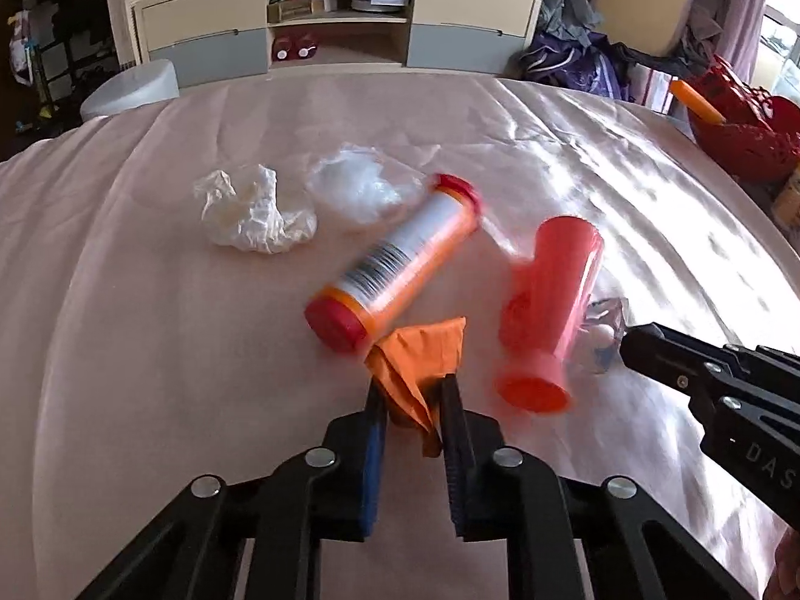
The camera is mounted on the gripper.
Is less or more of the crumpled tissue found on the photo's right half than on its left half?
Answer: less
After a pan to centre the crumpled tissue that stops halfway, on which side of centre does the crumpled tissue remain, left or right?
Answer: left
